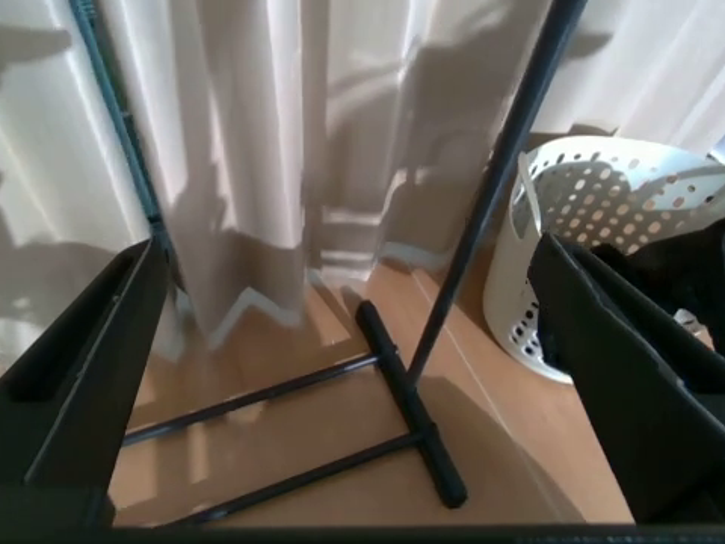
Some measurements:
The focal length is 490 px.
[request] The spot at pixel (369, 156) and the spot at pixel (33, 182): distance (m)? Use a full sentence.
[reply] Measured in 3D, the distance from the spot at pixel (369, 156) to the spot at pixel (33, 182) is 0.478 m.
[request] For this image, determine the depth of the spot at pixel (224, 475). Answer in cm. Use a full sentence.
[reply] In camera coordinates, the spot at pixel (224, 475) has a depth of 82.3 cm.
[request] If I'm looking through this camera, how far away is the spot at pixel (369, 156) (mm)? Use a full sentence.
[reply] The spot at pixel (369, 156) has a depth from the camera of 787 mm.
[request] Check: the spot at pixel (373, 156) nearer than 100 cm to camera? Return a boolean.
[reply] True
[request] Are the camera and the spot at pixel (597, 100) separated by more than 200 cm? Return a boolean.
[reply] False
